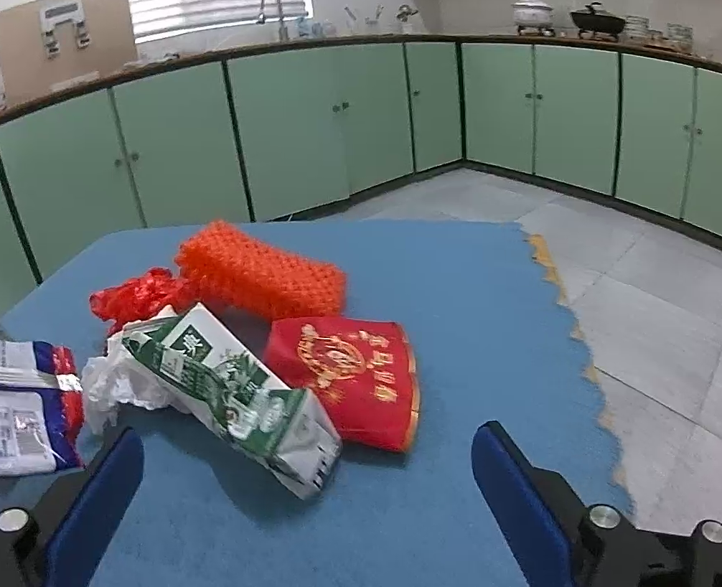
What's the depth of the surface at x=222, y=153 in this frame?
Its depth is about 60.6 in.
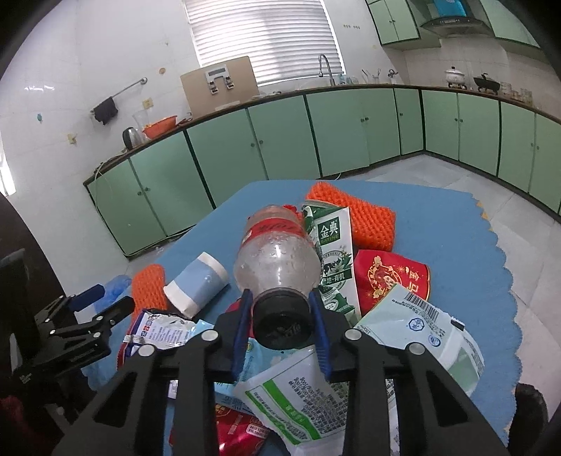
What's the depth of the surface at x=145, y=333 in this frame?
Its depth is about 6.9 in.
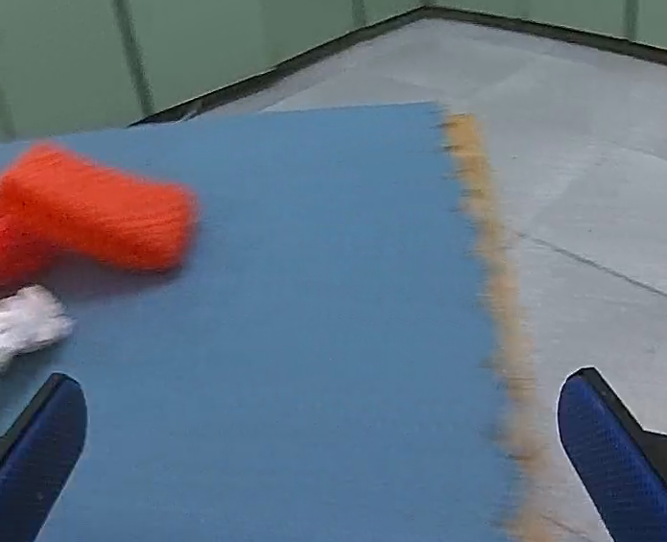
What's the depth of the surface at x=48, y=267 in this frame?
Its depth is about 13.6 in.
